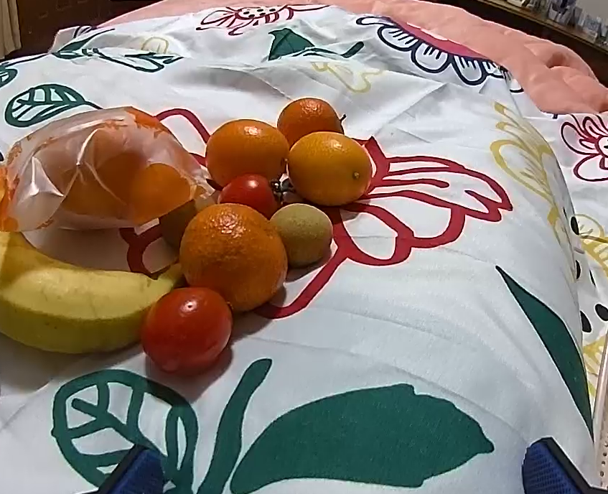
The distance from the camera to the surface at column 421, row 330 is 133 millimetres.
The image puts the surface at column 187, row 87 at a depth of 291 millimetres.
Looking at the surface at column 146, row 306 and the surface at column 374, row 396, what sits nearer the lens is the surface at column 374, row 396.
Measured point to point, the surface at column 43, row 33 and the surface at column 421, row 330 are 3892 millimetres apart.
